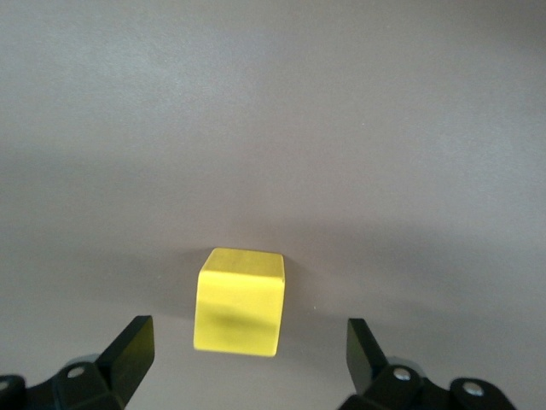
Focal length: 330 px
Prompt: What's the horizontal offset of the yellow block located at (241, 282) from the tool tip in this view? Reply in plain English.
Response: For the fingers to line up with the yellow block located at (241, 282), the hand should shift 0.8 cm to the left.

Prompt: tcp to the yellow block located at (241, 282) along the approach axis, how far
Reply in plain English.
Response: Only counting the approach direction, the yellow block located at (241, 282) is forward of the fingertip plane by 2.2 cm.

Prompt: State the up/down offset of the yellow block located at (241, 282) from the gripper's pointing line in the gripper's frame. Reply in plain English.
Response: To line the gripper up with the yellow block located at (241, 282) in its own frame, it must move 1.5 cm up.

